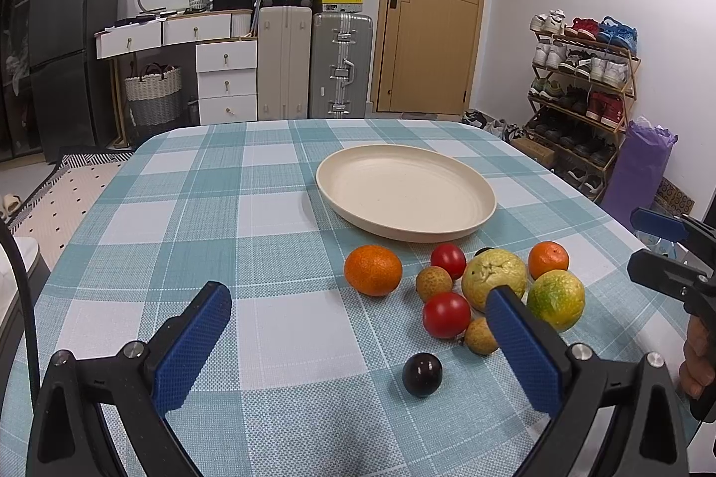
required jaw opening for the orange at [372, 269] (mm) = 40
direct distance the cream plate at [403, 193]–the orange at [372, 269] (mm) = 163
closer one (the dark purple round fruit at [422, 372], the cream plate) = dark purple round fruit
